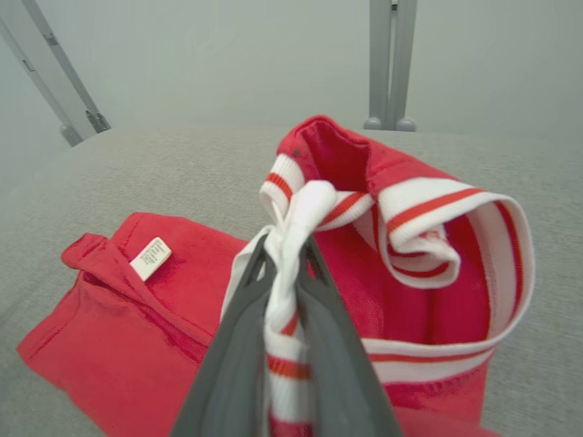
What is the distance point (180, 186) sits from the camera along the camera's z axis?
0.348 meters

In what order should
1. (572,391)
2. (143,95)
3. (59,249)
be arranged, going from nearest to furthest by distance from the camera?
(572,391) → (59,249) → (143,95)

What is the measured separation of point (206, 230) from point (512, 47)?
0.568 meters

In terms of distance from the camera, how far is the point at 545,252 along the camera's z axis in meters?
0.225

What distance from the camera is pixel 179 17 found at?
680 mm

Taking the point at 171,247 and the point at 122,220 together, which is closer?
the point at 171,247

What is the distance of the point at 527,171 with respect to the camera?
29.6cm

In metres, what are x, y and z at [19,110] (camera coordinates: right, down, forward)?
(-0.865, -0.344, 0.876)

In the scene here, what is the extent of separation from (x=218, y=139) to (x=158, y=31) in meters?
0.518

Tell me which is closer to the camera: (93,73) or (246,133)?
(246,133)

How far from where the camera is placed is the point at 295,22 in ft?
1.944

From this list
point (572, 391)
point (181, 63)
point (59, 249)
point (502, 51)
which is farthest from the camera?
point (181, 63)

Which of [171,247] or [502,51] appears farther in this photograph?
[502,51]

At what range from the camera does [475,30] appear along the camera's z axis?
494 millimetres

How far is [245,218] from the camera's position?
0.289 meters

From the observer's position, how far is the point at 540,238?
0.234 metres

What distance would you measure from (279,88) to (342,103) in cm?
15.4

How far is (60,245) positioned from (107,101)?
895mm

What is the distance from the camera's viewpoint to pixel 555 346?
0.179 meters

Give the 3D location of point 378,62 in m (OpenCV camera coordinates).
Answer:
(0.169, -0.303, 0.586)

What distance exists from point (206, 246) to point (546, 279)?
0.826ft

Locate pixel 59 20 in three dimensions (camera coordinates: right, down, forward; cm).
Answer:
(-68.8, -59.2, 82.2)

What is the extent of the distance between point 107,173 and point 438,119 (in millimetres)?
609
